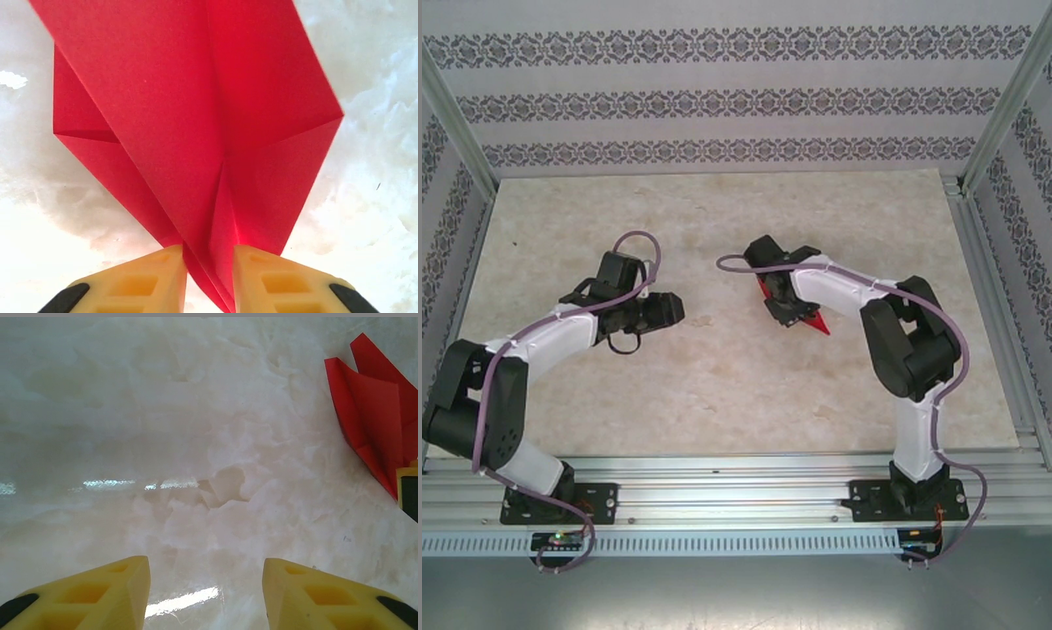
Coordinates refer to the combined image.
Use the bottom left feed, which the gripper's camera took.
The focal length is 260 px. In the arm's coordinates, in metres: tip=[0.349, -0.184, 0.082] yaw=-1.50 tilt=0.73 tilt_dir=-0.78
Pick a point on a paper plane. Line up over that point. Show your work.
Paper plane: pixel (375, 408)
Spot straight below the gripper: (140, 532)
Offset right in the image ~ 0.204 m
Offset up in the image ~ 0.097 m
Image right, in the arm's axes = (cos(yaw), sin(yaw)) = (cos(-1.50), sin(-1.50)) = (0.071, -0.997)
Image up, in the arm's axes = (-sin(yaw), cos(yaw)) = (0.997, 0.071)
Move = offset right * image right + offset up * image up = 0.204 * (0.071, -0.997) + 0.097 * (0.997, 0.071) = (0.111, -0.197) m
Target = tip + move = (0.349, -0.184) + (0.111, -0.197) = (0.460, -0.381) m
Distance to move = sqrt(0.111**2 + (-0.197)**2) = 0.226 m
Lined up to begin with (within 0.02 m)? 0.226 >= 0.02, so no
